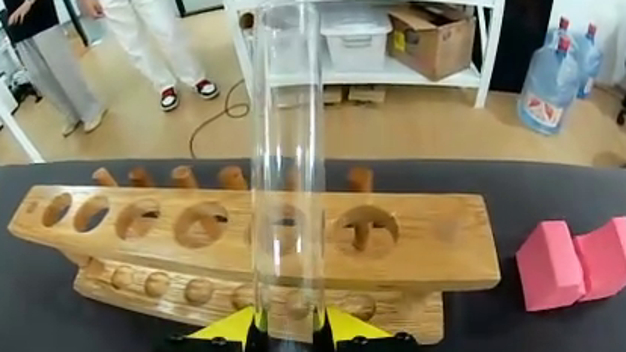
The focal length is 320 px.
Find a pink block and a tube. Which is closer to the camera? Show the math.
Pink block: pixel (552, 280), depth ≈ 12.7 cm
Tube: pixel (286, 165), depth ≈ 10.6 cm
Comparison: 10.6 < 12.7
Closer: tube
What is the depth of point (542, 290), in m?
0.136
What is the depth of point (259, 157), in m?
0.109
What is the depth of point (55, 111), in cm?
214.0
